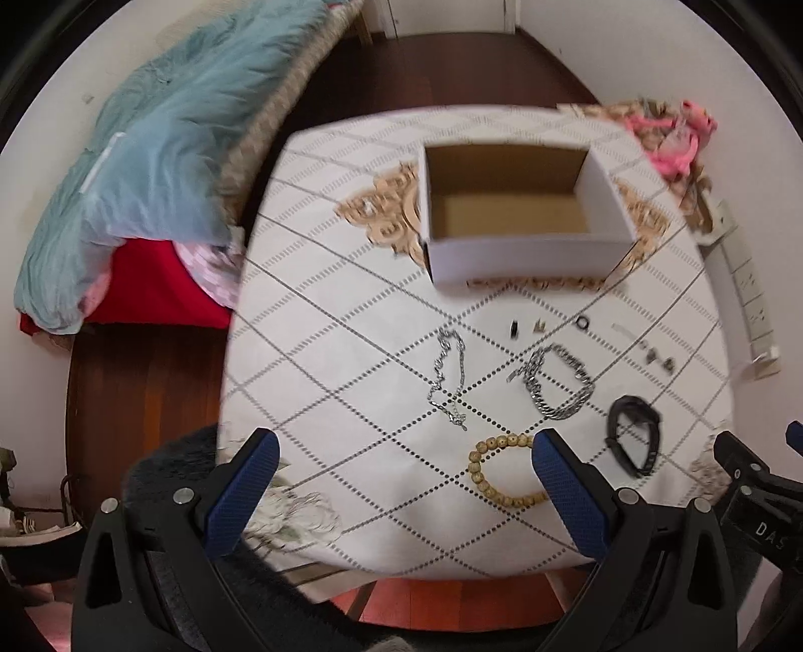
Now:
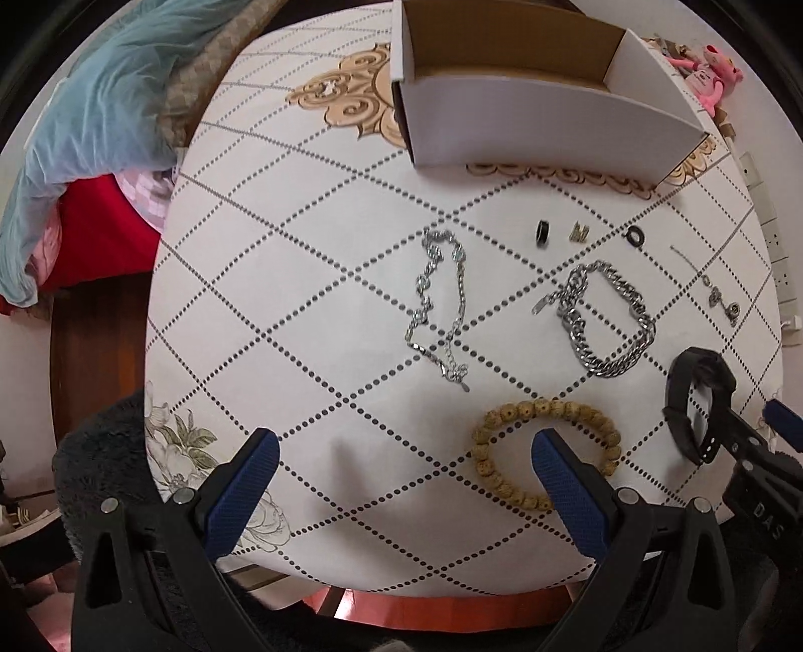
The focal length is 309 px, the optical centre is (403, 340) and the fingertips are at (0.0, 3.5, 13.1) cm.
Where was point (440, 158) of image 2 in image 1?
[450, 281]
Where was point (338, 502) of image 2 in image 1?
[380, 505]
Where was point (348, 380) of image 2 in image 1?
[390, 424]
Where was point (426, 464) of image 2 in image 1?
[440, 477]
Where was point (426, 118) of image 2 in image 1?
[442, 262]
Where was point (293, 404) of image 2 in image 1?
[352, 440]
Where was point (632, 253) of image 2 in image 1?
[579, 335]
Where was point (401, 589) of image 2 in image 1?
[422, 571]
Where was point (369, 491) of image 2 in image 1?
[402, 496]
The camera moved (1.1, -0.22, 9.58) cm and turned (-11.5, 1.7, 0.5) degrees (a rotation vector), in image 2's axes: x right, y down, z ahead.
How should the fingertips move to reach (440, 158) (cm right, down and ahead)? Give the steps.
Match in image 1: (450, 281)
Lens distortion: too large to triangulate
Depth ≈ 15.2 cm
Right of the camera ≈ 2.1 cm
Down from the camera ≈ -10.3 cm
Offset = (right, down, depth) - fingertips = (2.1, -10.3, 15.2) - (0.0, 3.5, 13.1) = (2.1, -13.8, 2.1) cm
Between the fingers? no
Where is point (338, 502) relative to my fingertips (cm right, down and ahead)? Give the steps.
Match in image 1: (380, 505)
Lens distortion: noticeable, but triangulation still works here
With the camera's turn undone = (380, 505) rotated by (11.5, -1.7, -0.5) degrees = (374, 433)
Shift in y = 433 - 502 = -69 px
Pixels from centre = 433 - 340 = 93 px
Depth = (focal length * move down - pixels from centre * move ahead) / shift = (309 * (-0.22) - 93 * 9.58) / (-69) = (-67.98 - 890.94) / (-69) = -958.92 / (-69) = 13.9 cm
Right of the camera ≈ -3.3 cm
Down from the camera ≈ 8.2 cm
Offset = (right, down, depth) - fingertips = (-3.3, 8.2, 13.9) - (0.0, 3.5, 13.1) = (-3.3, 4.7, 0.8) cm
Between the fingers? no
